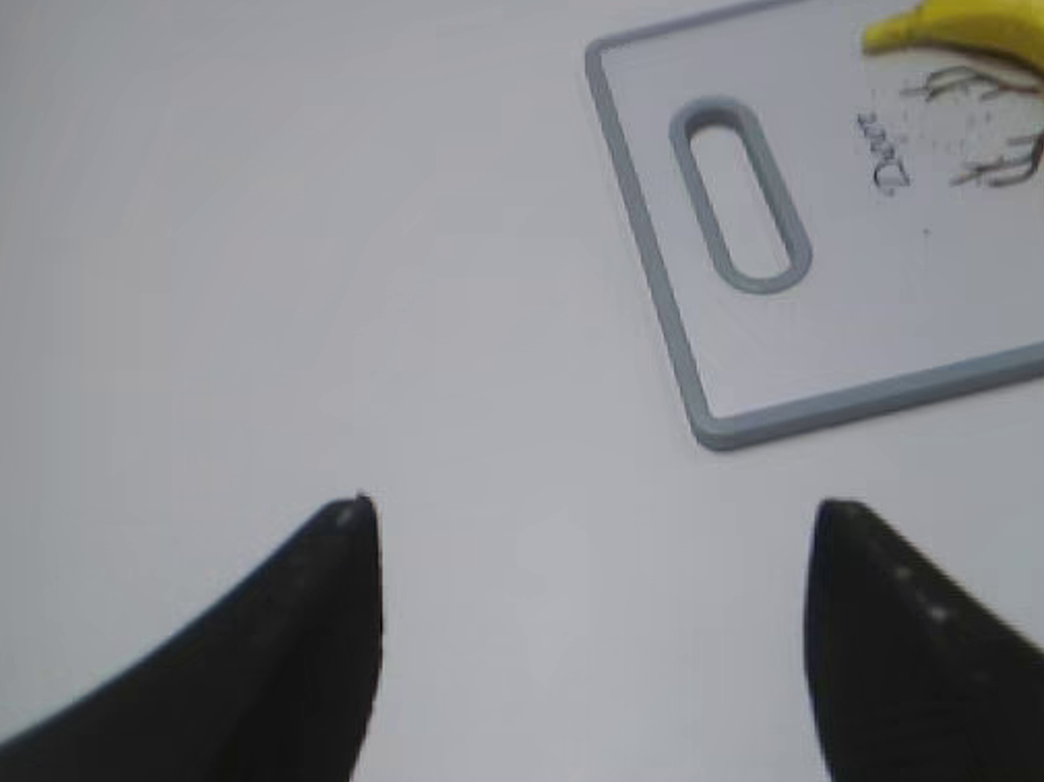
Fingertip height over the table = 8.9 in
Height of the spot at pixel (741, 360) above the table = 0.0 in
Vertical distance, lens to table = 13.5 in
